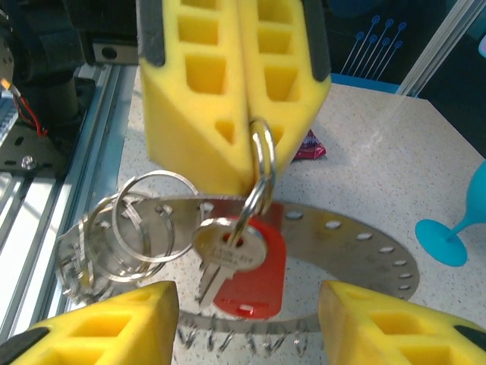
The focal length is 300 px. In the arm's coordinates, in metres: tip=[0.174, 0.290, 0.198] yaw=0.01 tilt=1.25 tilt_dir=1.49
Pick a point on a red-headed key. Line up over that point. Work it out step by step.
Red-headed key: pixel (228, 255)
Where the gripper would land: (248, 296)
Error right in the picture ≈ -0.010 m
Error up in the picture ≈ 0.001 m
Picture right, in the arm's axes = (cos(yaw), sin(yaw)) = (cos(0.01), sin(0.01)) = (1.000, 0.010)
Picture up, in the arm's axes = (-sin(yaw), cos(yaw)) = (-0.010, 1.000)
Move = error right × picture right + error up × picture up = -0.010 × (1.000, 0.010) + 0.001 × (-0.010, 1.000) = (-0.010, 0.001) m
Goal = tip + move = (0.174, 0.290) + (-0.010, 0.001) = (0.164, 0.291) m
Distance to move = √((-0.010)² + 0.001²) = 0.010 m
Lined up to begin with (within 0.02 m)? 0.010 < 0.02, so yes
